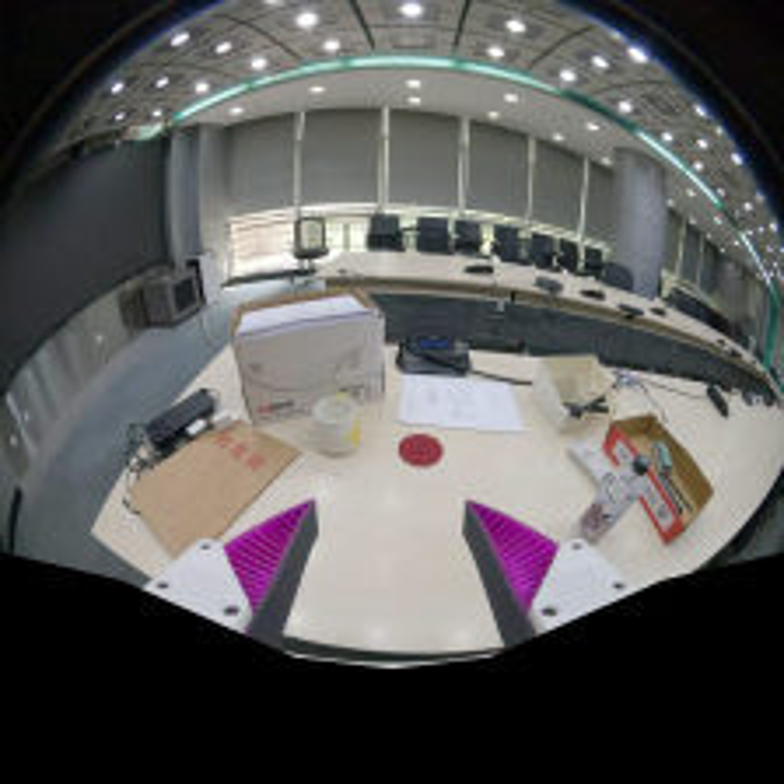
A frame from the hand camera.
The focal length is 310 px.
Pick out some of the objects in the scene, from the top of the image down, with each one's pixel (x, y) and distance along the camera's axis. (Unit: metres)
- black office chair: [383, 232], 4.237 m
- black office chair: [432, 232], 4.172 m
- black office chair: [467, 232], 4.511 m
- black office chair: [309, 232], 4.166 m
- black office chair: [505, 243], 4.387 m
- black office chair: [568, 250], 4.802 m
- black office chair: [544, 253], 4.511 m
- black office chair: [593, 257], 4.827 m
- black office chair: [614, 274], 2.800 m
- white paper sheet: [320, 313], 0.658 m
- white cardboard box: [285, 376], 0.601 m
- small white open box: [579, 376], 0.706 m
- white paper sheet: [432, 400], 0.751 m
- white mug: [337, 428], 0.551 m
- black power adapter: [166, 428], 0.562 m
- red round coaster: [418, 449], 0.614 m

